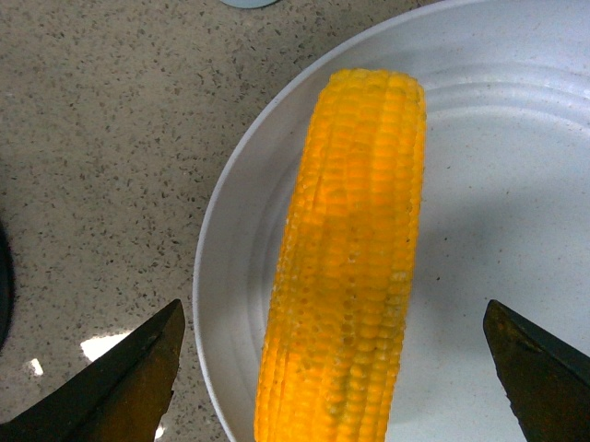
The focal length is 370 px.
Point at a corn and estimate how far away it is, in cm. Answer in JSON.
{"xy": [345, 267], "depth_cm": 11.0}
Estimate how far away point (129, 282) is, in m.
0.188
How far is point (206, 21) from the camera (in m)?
0.165
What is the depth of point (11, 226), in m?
0.202
